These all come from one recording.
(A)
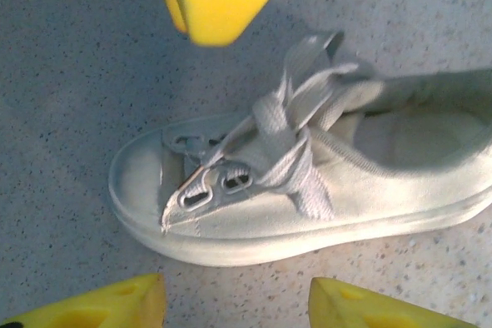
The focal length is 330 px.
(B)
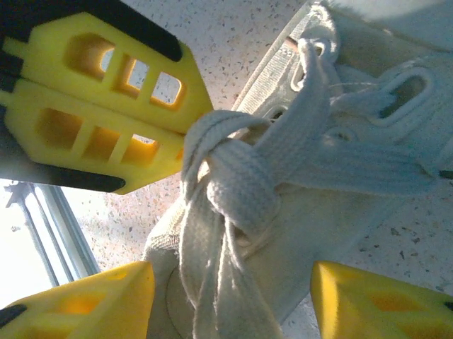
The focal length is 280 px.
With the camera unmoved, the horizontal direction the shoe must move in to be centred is left.
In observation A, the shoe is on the right.
